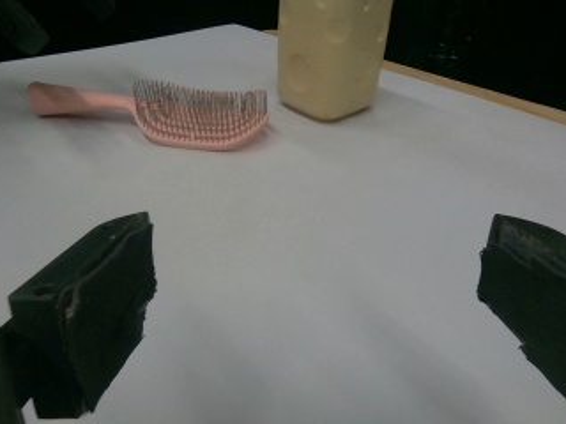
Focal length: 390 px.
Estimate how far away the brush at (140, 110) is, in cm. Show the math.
Real span ≈ 21.6 cm
Edges: (29, 100), (263, 123)
Span in the image = √((263 − 29)² + (123 − 100)²) = 235 px
Depth = focal length × real span / span in the image = 390 × 21.6 / 235 = 35.8 cm
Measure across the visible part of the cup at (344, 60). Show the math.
Real span ≈ 9.7 cm
Edges: (278, 60), (382, 60)
Span in the image = 382 − 278 = 104 px
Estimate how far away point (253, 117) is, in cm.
32.8
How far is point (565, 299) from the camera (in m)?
0.07
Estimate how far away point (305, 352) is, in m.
0.17
